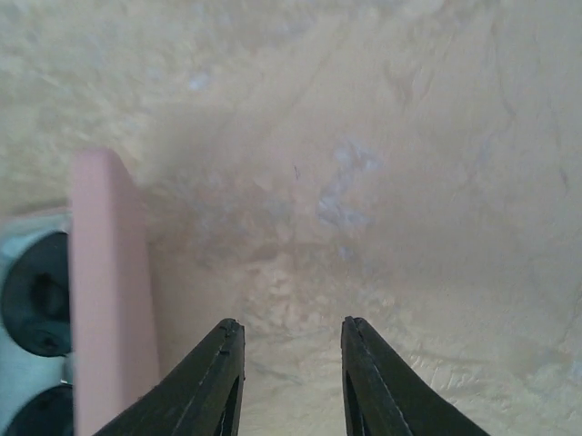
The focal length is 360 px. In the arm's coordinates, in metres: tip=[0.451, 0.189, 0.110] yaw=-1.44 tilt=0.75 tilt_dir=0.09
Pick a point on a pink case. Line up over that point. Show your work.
Pink case: pixel (114, 326)
Where the gripper would land: (287, 331)
Offset right in the image ≈ -0.057 m
Offset up in the image ≈ 0.002 m
Image right, in the arm's axes = (cos(yaw), sin(yaw)) = (cos(-1.44), sin(-1.44)) = (0.130, -0.991)
Image up, in the arm's axes = (-sin(yaw), cos(yaw)) = (0.991, 0.130)
Move = offset right · image right + offset up · image up = -0.057 · (0.130, -0.991) + 0.002 · (0.991, 0.130) = (-0.005, 0.057) m
Goal = tip + move = (0.451, 0.189) + (-0.005, 0.057) = (0.446, 0.246) m
Distance to move = √((-0.005)² + 0.057²) = 0.057 m
Lined up already (within 0.02 m)? 0.057 ≥ 0.02, so no
